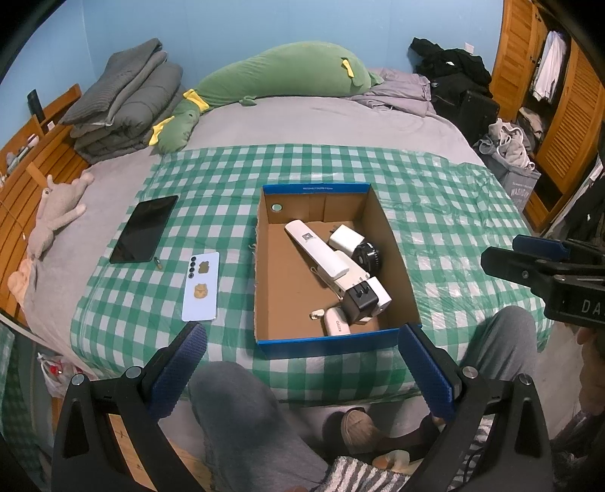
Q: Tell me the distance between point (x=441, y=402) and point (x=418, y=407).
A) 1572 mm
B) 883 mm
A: B) 883 mm
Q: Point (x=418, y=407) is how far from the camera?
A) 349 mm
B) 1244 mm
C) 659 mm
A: C) 659 mm
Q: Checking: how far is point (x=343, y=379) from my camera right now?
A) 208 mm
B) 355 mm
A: B) 355 mm
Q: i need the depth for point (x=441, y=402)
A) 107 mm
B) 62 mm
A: B) 62 mm
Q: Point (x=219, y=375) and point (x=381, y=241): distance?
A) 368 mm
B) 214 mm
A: A) 368 mm
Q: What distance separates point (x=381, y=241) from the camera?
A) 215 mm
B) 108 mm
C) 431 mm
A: C) 431 mm
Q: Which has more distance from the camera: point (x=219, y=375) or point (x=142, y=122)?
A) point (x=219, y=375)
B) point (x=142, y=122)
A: B) point (x=142, y=122)
